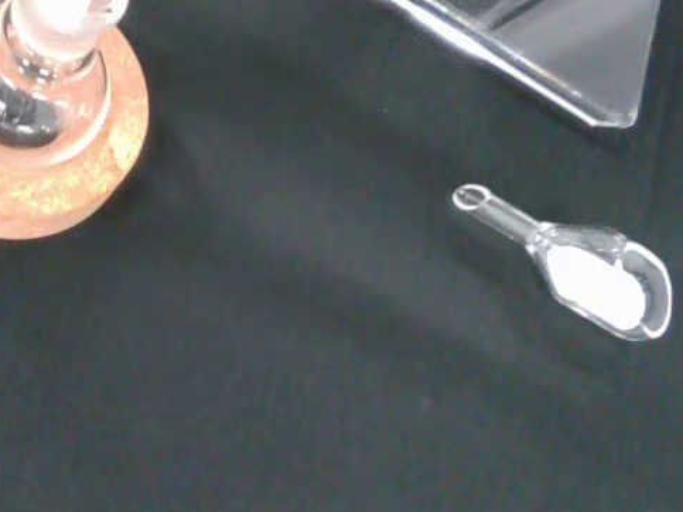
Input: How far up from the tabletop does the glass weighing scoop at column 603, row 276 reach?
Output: Its top is 0.8 in up.
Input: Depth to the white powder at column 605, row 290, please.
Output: I'd estimate 14.2 in.
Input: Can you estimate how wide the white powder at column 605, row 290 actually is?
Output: The white powder at column 605, row 290: about 0.8 in.
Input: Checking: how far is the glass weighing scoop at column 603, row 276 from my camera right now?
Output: That's 14.1 in.
